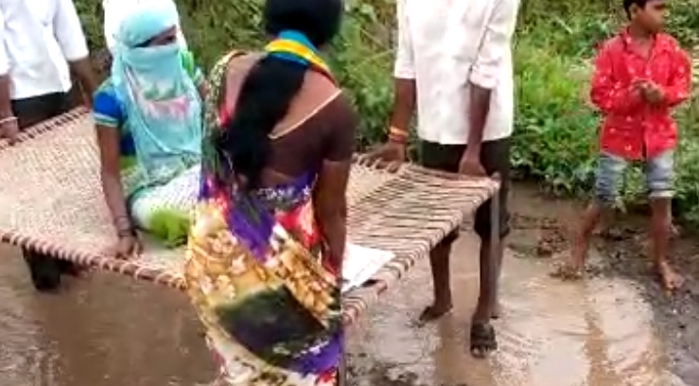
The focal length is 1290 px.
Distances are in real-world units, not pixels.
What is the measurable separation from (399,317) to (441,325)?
0.18 m

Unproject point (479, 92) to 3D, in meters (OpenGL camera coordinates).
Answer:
(0.41, 0.32, -4.09)

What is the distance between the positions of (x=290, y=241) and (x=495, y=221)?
1379mm

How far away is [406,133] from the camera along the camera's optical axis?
435 cm

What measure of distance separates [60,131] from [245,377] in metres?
1.94

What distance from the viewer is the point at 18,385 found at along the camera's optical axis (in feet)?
14.5

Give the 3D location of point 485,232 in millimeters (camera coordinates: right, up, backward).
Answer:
(458, -132, -4341)

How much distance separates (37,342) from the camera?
15.5 ft

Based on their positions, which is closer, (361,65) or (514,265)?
(514,265)

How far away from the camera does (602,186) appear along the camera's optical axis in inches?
189

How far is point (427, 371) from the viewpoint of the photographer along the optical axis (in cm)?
437

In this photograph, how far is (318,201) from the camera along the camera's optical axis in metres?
3.07

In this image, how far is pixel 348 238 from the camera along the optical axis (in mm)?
3870

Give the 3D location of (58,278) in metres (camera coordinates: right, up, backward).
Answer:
(-1.14, -0.33, -5.10)

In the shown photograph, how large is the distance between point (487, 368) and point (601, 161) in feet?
3.16

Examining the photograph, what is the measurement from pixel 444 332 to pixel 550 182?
1331 millimetres

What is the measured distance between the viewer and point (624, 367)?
4.34 meters

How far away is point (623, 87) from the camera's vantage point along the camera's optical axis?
458 cm

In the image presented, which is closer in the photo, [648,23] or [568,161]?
[648,23]

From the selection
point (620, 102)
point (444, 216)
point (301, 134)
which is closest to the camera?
point (301, 134)

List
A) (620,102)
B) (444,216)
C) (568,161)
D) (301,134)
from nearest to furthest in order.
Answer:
(301,134) < (444,216) < (620,102) < (568,161)

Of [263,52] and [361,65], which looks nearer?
[263,52]

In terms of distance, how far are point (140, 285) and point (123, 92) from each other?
1.35m
